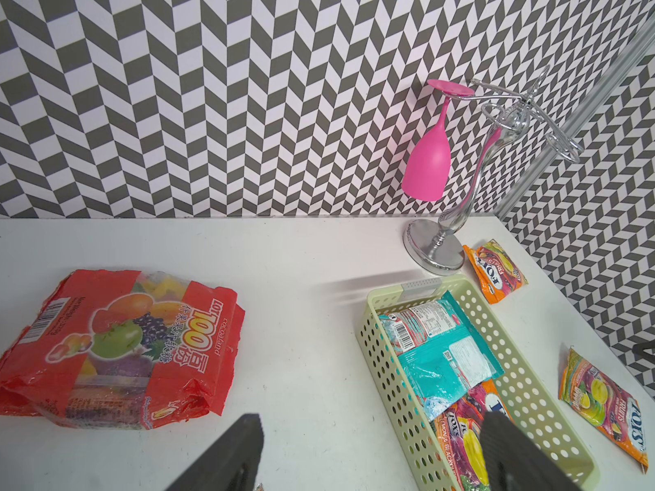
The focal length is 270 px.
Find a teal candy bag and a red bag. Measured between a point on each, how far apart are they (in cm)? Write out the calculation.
Teal candy bag: pixel (454, 362), depth ≈ 38.0 cm
Red bag: pixel (123, 355), depth ≈ 26.0 cm
Difference in the image plane ≈ 35.9 cm
Depth difference = 38.0 - 26.0 = 12.0 cm
Distance = √(difference in the image plane² + depth difference²) = √(35.9² + 12.0²) = 37.9 cm
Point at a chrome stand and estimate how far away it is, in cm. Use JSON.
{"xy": [432, 244], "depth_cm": 62.4}
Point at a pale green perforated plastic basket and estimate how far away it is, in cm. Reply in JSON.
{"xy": [527, 399], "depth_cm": 40.7}
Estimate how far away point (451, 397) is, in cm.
34.9
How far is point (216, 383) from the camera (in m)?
0.283
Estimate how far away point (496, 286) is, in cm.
61.1
